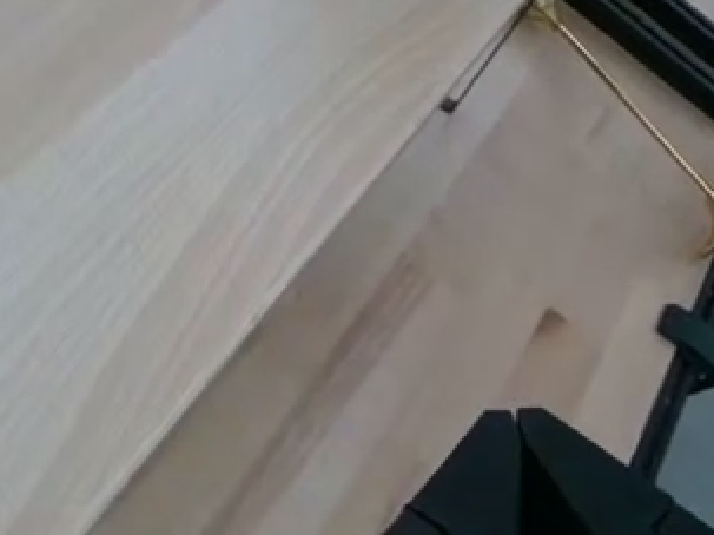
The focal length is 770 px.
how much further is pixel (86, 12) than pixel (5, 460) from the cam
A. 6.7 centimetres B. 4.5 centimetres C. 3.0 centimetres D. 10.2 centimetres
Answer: A. 6.7 centimetres
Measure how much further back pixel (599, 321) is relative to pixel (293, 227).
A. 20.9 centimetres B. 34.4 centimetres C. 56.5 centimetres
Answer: A. 20.9 centimetres
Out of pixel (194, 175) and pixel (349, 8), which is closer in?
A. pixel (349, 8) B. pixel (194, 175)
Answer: B. pixel (194, 175)
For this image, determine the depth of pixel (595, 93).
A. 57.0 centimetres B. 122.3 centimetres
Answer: A. 57.0 centimetres
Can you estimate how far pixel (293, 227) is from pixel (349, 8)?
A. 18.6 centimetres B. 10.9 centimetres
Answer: B. 10.9 centimetres
